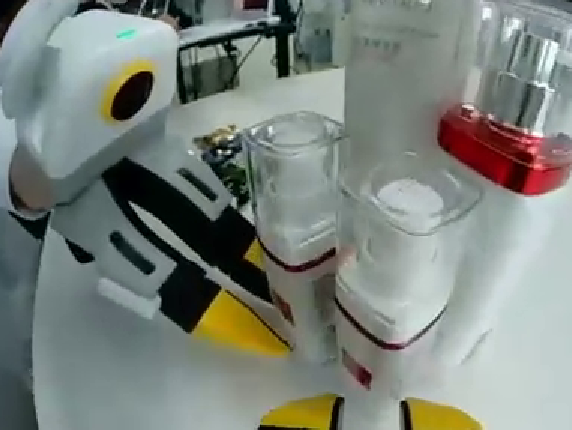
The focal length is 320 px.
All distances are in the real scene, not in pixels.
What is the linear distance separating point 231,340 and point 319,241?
0.219 feet

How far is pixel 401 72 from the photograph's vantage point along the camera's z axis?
8.7cm

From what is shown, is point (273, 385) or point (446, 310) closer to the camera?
point (446, 310)

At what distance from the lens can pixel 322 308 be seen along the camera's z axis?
0.382ft

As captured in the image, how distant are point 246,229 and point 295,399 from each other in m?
0.090

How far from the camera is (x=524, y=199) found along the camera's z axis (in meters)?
0.059

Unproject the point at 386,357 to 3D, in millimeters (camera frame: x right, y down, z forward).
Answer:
(27, 40, 79)

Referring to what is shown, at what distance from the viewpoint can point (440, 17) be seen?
0.228 feet

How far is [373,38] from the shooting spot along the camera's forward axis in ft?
0.301

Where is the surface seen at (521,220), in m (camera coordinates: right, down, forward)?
(0.057, 0.000, 0.063)

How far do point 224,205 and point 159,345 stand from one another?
0.315ft

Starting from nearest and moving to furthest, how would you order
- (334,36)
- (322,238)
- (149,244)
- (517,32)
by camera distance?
1. (517,32)
2. (322,238)
3. (149,244)
4. (334,36)

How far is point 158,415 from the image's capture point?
14.0 cm

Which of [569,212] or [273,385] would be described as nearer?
[273,385]

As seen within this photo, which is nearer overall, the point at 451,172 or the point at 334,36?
the point at 451,172

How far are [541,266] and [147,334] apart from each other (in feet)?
0.926

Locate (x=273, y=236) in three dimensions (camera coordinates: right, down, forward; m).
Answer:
(-0.004, 0.007, 0.100)

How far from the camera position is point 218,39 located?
1.848 ft

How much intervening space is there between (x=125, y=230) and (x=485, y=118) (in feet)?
0.467

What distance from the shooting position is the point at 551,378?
11.2 cm

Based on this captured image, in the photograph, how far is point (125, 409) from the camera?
0.143 meters

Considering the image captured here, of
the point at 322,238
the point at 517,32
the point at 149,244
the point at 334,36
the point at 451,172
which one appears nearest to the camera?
the point at 517,32

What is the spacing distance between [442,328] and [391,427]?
64mm
